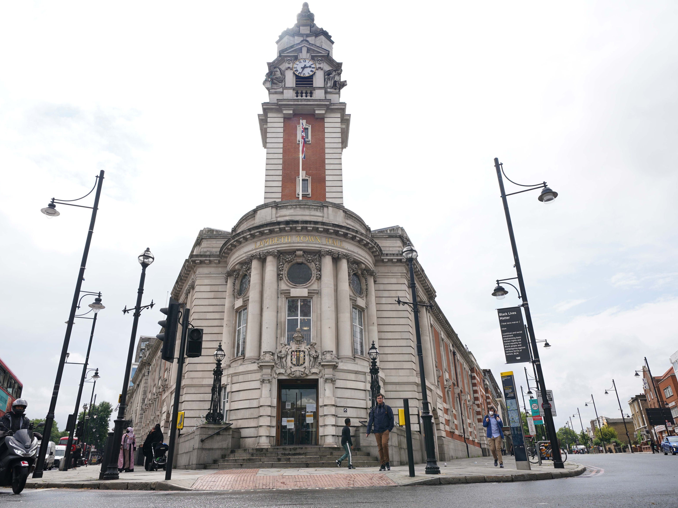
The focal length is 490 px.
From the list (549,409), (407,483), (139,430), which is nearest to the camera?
(407,483)

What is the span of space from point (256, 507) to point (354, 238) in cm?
2095

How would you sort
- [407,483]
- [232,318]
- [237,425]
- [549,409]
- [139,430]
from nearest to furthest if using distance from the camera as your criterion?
[407,483], [549,409], [237,425], [232,318], [139,430]

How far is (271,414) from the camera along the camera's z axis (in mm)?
22282

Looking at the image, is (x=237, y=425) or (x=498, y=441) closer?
(x=498, y=441)

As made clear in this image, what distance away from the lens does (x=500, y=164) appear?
18857mm

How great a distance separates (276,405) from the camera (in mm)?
22727

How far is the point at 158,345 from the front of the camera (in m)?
42.8

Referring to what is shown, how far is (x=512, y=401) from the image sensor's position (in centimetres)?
1507

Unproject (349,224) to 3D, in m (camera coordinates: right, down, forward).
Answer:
(0.61, -1.66, 27.57)

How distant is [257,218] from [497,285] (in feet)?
44.8

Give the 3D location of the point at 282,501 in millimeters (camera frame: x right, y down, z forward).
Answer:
(-830, 3665, 7160)

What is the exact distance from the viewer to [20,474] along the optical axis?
899cm

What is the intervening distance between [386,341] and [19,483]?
66.8 ft

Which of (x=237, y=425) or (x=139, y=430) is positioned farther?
(x=139, y=430)

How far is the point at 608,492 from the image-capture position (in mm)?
7742

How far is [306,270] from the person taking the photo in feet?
84.1

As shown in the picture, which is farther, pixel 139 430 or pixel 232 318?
pixel 139 430

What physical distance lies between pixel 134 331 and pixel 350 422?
1143 cm

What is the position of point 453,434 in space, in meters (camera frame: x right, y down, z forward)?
(8.26, 13.04, 35.29)

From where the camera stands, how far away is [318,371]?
75.3ft

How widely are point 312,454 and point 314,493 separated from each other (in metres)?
12.0

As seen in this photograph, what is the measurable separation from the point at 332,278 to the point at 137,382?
54.2 metres
